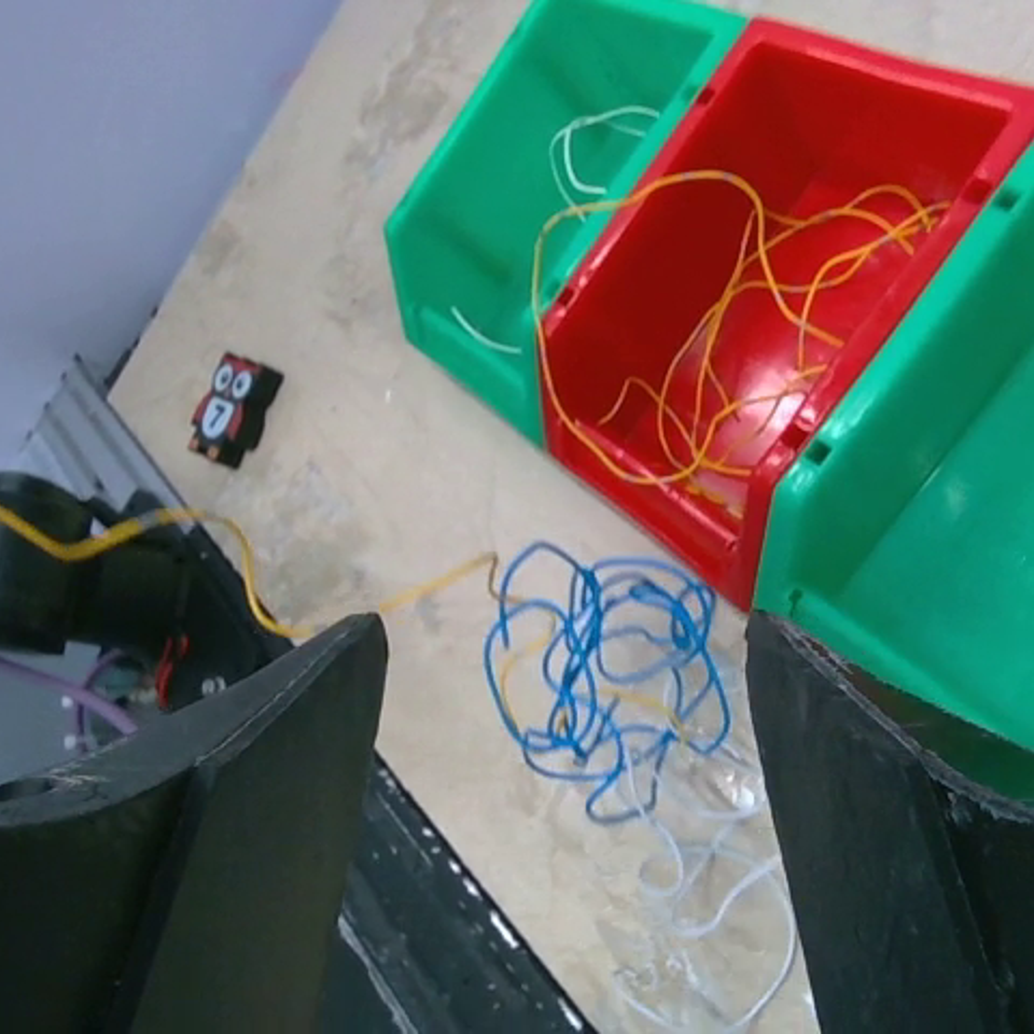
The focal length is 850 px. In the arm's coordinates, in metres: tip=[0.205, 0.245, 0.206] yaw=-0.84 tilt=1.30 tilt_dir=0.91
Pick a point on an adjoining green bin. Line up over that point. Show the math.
Adjoining green bin: at (582, 59)
Where the gripper would land: (857, 746)
Error right in the image ≈ -0.071 m
Error up in the image ≈ 0.315 m
Image right, in the arm's axes = (cos(yaw), sin(yaw)) = (cos(-0.84), sin(-0.84)) = (0.667, -0.745)
Image up, in the arm's axes = (-sin(yaw), cos(yaw)) = (0.745, 0.667)
Move = error right × image right + error up × image up = -0.071 × (0.667, -0.745) + 0.315 × (0.745, 0.667) = (0.187, 0.263) m
New position = tip + move = (0.205, 0.245) + (0.187, 0.263) = (0.392, 0.508) m
Distance to move = √(0.187² + 0.263²) = 0.323 m
Lined up already (within 0.02 m)? 0.323 ≥ 0.02, so no
